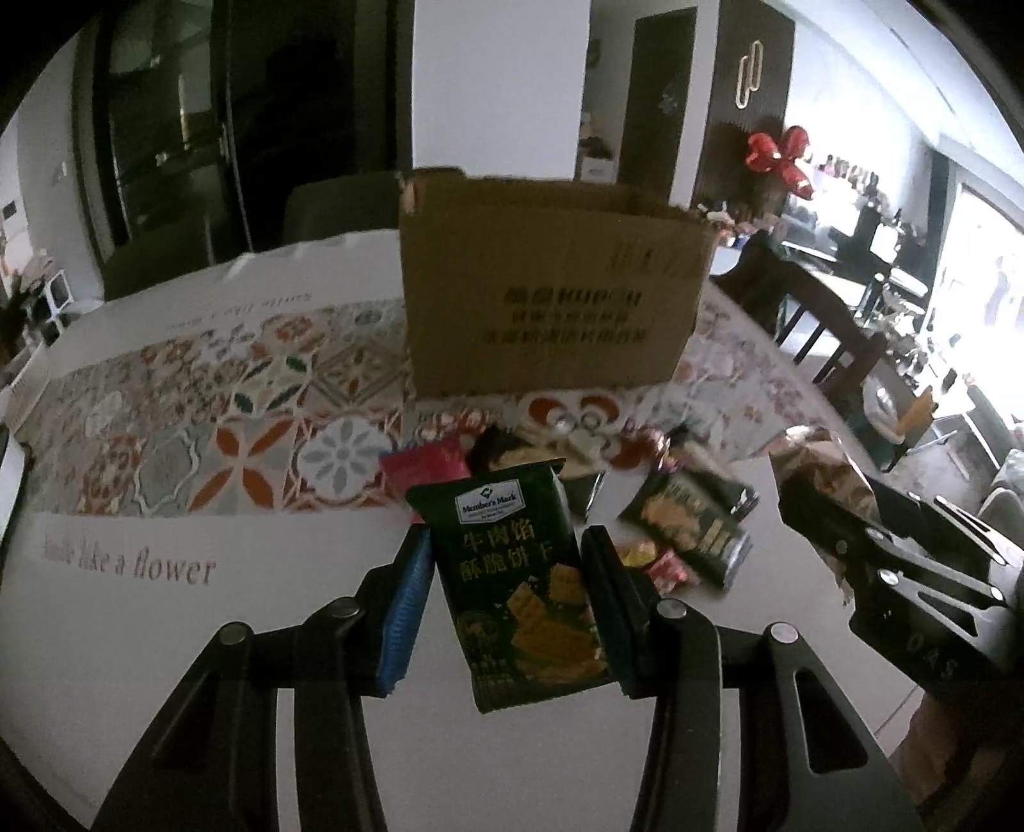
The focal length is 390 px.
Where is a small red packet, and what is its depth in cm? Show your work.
Position in the image: (428, 463)
Edges: (386, 478), (462, 453)
Size in pixels = √((462 - 386)² + (478 - 453)²) = 80 px
Physical size ≈ 5.2 cm
Distance = focal length · physical size / size in pixels = 390 · 5.2 / 80 = 25.4 cm
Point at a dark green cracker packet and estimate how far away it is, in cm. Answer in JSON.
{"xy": [506, 555], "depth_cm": 11.0}
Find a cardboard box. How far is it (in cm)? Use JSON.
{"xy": [535, 284], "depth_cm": 24.7}
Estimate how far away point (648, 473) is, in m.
0.268
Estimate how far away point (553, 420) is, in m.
0.303
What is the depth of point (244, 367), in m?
0.340
